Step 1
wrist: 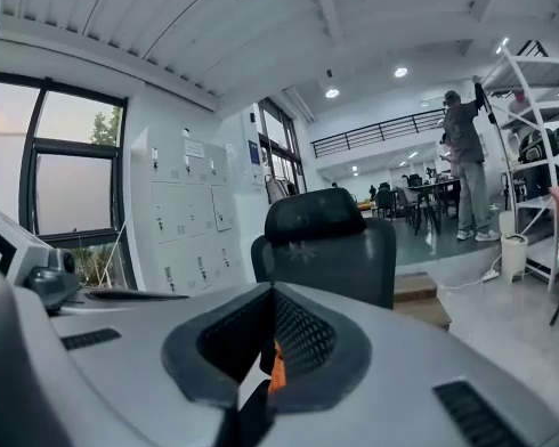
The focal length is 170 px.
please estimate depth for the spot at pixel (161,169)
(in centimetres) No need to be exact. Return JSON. {"value_cm": 111}
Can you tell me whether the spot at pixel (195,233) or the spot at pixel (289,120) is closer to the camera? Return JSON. {"value": "spot at pixel (195,233)"}
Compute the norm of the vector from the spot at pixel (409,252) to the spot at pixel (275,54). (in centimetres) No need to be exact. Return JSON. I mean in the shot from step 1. {"value_cm": 285}
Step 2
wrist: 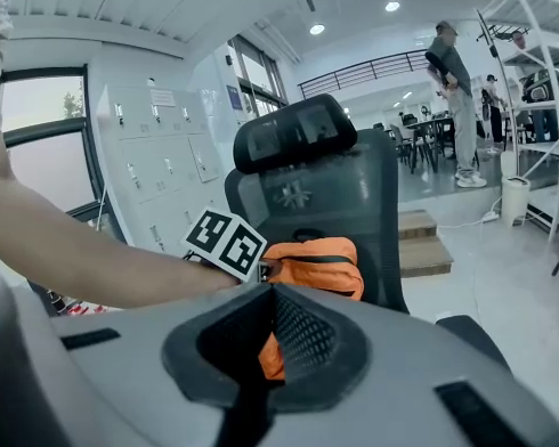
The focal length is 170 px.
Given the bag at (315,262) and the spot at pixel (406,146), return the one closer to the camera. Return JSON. {"value": "bag at (315,262)"}
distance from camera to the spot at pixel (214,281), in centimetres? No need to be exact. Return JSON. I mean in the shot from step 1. {"value_cm": 148}
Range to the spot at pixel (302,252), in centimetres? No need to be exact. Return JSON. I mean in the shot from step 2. {"value_cm": 38}
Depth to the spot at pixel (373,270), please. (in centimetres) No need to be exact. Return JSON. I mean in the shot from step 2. {"value_cm": 42}
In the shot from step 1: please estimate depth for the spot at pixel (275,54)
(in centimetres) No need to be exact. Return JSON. {"value_cm": 149}
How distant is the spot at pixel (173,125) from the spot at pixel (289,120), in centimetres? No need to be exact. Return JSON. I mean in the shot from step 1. {"value_cm": 414}
